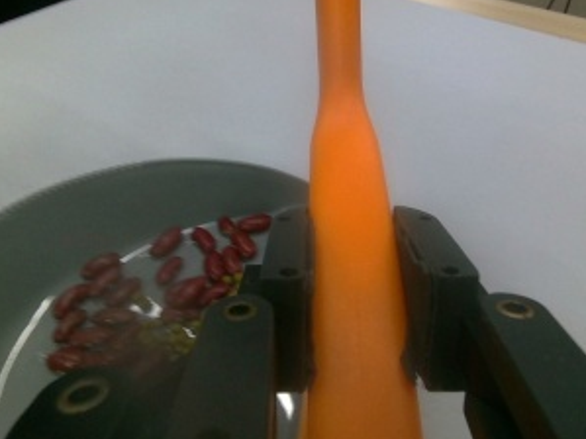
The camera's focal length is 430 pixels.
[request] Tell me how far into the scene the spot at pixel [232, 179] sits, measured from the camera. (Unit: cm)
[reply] 20.8 centimetres
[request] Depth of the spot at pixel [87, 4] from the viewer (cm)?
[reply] 39.7 centimetres
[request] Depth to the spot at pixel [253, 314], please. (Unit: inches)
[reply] 2.8 inches
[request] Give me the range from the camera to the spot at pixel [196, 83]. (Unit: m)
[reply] 0.294 metres
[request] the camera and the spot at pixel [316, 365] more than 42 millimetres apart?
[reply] yes
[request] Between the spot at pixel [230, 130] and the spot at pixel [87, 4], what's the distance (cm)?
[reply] 25.2 centimetres
